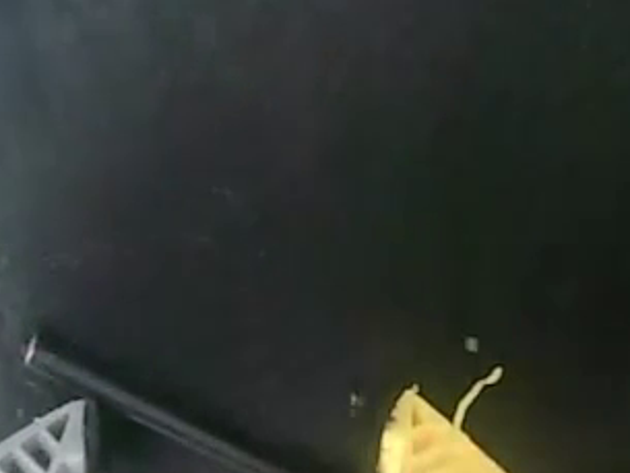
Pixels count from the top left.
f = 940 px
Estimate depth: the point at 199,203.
11.3 cm from the camera.

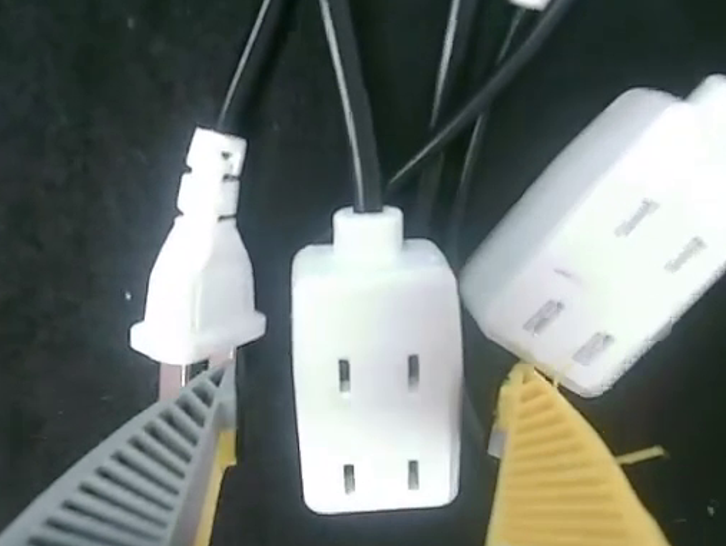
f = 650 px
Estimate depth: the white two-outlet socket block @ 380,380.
11.3 cm from the camera.

